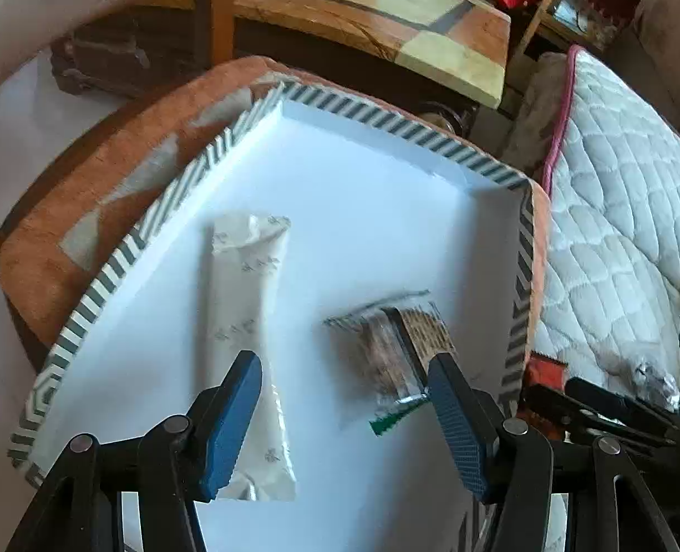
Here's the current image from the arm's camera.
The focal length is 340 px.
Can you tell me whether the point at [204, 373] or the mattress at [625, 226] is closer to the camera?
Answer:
The point at [204, 373] is nearer.
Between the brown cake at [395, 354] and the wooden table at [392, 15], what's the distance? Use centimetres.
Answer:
Roughly 61.0 centimetres.
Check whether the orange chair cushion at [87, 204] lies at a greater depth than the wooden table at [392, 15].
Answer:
nope
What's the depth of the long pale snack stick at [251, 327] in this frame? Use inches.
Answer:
Roughly 6.5 inches.
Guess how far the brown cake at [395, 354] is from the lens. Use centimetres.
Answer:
Maybe 16.7 centimetres.
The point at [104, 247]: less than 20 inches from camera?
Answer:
yep
